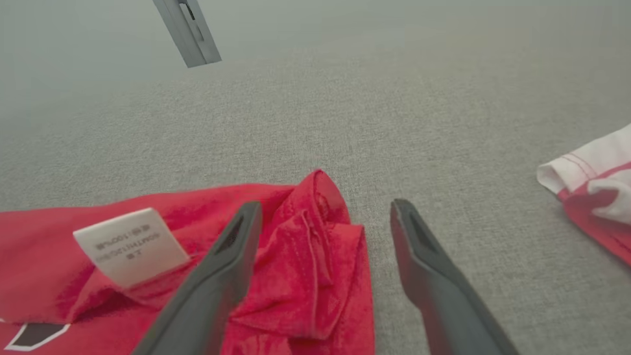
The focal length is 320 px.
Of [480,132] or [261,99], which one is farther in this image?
[261,99]

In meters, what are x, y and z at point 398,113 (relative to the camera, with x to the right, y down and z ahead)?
(0.057, -0.045, 0.220)

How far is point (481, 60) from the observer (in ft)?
0.845

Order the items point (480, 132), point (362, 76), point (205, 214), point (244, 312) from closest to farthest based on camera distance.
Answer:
point (244, 312) < point (205, 214) < point (480, 132) < point (362, 76)

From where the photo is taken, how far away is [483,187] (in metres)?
0.163

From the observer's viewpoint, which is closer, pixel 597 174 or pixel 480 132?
pixel 597 174

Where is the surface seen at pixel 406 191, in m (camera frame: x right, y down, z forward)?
(0.048, 0.007, 0.169)

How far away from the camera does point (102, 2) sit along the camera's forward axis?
0.592 meters

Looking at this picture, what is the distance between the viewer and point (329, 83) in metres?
0.271

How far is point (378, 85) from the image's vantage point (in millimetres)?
252

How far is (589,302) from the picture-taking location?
11.8 cm

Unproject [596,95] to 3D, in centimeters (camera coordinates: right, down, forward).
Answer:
(18.5, -5.4, 20.2)

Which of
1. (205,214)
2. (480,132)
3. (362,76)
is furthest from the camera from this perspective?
(362,76)

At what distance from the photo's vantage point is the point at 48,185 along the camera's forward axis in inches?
9.45

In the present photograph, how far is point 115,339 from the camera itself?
137 millimetres

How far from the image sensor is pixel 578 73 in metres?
0.223

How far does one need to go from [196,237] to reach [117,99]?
0.900 ft

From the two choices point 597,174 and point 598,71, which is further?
point 598,71

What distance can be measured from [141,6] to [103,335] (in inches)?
25.43

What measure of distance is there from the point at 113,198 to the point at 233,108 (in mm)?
112

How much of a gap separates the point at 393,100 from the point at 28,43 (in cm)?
79.0

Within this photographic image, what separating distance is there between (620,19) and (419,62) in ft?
0.667

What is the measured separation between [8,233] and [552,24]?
0.444m
